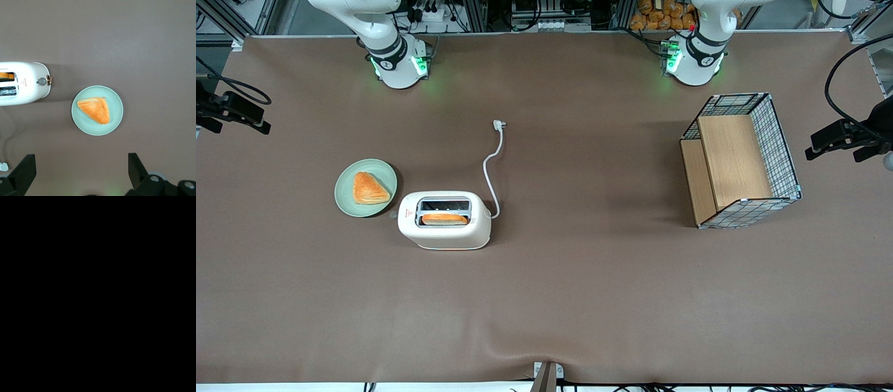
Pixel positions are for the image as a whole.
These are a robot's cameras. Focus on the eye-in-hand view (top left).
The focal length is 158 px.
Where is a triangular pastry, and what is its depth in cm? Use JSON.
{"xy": [95, 109], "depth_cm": 58.3}
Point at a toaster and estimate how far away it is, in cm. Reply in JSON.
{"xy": [5, 83], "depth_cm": 46.0}
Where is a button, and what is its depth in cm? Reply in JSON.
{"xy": [42, 81], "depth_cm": 47.0}
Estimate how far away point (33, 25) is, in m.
0.581
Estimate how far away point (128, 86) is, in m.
0.616
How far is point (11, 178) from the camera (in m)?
0.104
